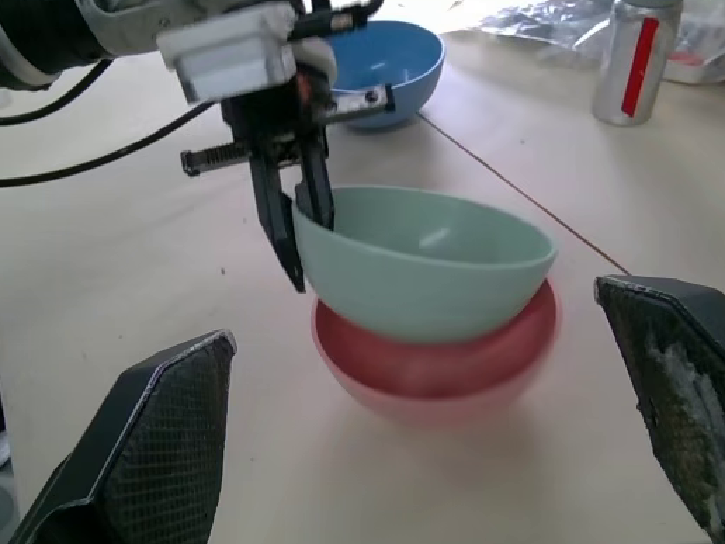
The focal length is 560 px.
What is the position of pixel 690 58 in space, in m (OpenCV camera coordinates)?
(0.293, -0.191, 0.495)

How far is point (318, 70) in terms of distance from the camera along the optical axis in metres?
0.264

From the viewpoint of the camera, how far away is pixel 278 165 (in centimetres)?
27.1

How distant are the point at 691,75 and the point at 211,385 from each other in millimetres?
559

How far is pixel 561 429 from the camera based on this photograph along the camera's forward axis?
0.289m

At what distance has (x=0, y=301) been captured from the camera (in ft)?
1.253

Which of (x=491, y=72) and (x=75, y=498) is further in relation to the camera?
(x=491, y=72)

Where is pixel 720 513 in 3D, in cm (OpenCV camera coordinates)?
(4.4, 3.0, 6.6)

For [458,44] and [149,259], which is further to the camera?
[458,44]

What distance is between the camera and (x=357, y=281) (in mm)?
234

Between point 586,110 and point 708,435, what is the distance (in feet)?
1.614

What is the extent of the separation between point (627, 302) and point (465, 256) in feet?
0.596

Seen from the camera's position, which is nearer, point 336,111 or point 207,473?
point 207,473

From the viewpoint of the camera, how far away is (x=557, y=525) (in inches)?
10.18

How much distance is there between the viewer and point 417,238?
0.273 m

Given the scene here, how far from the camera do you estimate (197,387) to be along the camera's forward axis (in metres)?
0.084

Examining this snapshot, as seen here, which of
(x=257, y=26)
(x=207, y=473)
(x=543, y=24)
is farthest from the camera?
(x=543, y=24)

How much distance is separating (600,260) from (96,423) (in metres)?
0.369

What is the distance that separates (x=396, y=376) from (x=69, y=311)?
23.7 cm

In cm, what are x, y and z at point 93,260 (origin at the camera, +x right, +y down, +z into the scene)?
(-19.5, -0.8, 40.2)

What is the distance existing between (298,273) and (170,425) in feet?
0.669

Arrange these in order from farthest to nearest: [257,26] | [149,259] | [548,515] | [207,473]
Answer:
[149,259], [548,515], [257,26], [207,473]

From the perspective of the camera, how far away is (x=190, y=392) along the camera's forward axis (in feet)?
0.268
